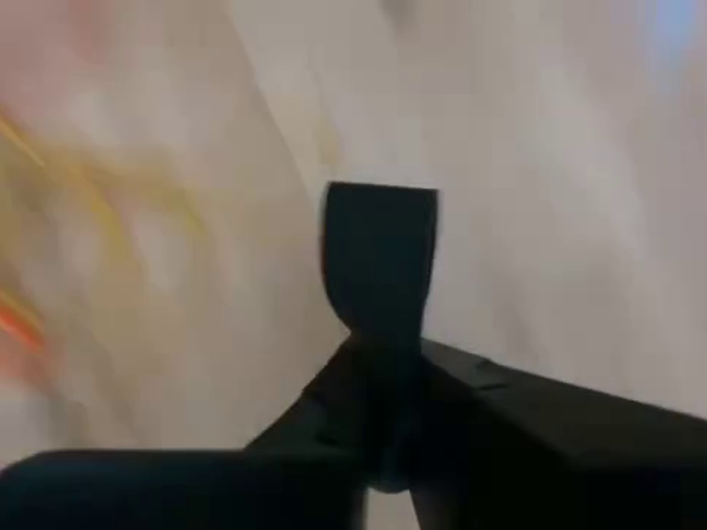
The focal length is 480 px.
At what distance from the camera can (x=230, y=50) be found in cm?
13.7

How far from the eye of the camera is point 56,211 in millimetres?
126

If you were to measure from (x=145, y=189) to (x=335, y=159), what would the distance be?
0.054 meters

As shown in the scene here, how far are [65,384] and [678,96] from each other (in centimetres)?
20.0

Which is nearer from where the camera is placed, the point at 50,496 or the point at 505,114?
the point at 50,496

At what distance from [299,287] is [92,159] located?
68 mm

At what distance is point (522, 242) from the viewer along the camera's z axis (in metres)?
0.142

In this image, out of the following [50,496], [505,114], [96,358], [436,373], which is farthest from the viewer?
[505,114]

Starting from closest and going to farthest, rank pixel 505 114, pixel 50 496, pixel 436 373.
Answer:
pixel 50 496, pixel 436 373, pixel 505 114

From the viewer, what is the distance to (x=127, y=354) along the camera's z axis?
0.125m

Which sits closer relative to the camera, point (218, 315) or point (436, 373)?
point (436, 373)

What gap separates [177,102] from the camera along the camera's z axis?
0.133 metres

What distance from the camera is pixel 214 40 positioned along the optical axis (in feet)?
0.448

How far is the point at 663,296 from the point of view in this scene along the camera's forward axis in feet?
0.479

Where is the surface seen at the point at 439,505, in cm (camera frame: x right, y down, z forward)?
(1.3, 3.7, 7.4)

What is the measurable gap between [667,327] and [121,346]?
15.8cm

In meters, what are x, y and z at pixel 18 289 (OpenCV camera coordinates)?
(-0.090, 0.007, 0.122)

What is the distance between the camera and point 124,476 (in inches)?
1.32

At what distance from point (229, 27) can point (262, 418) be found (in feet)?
0.369

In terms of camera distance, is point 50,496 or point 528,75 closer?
point 50,496

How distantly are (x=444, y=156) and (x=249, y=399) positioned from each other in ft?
0.292

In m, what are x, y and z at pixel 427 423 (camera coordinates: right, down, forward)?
(0.012, 0.026, 0.078)

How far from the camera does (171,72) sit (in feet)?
0.440
